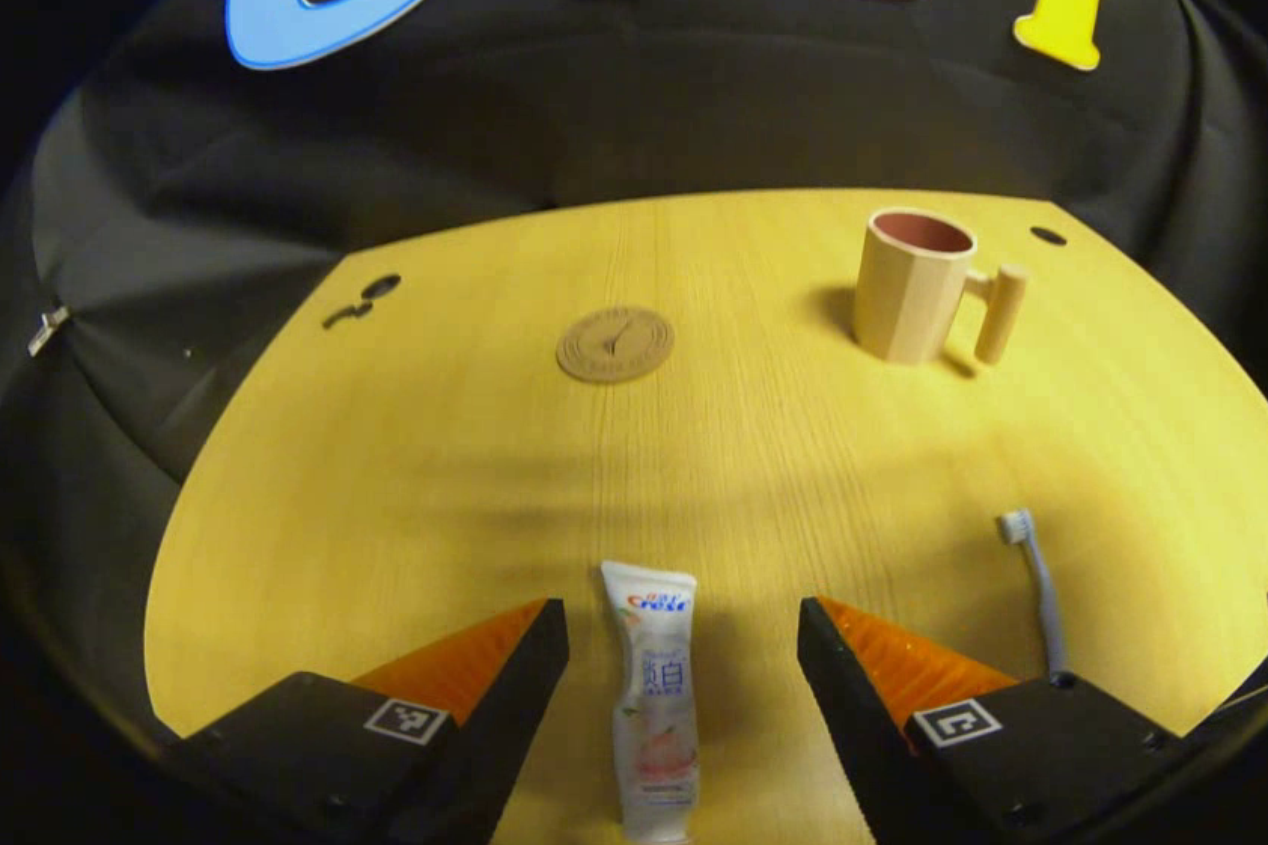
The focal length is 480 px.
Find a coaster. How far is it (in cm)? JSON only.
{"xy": [615, 344], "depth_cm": 37.4}
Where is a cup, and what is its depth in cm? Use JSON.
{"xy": [914, 285], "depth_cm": 29.0}
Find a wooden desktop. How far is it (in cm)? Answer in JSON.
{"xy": [402, 475], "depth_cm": 28.4}
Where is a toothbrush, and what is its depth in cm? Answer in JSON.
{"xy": [1038, 586], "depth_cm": 20.0}
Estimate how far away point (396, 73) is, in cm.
32.5
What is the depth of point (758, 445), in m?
0.29
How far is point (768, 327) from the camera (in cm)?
38.0
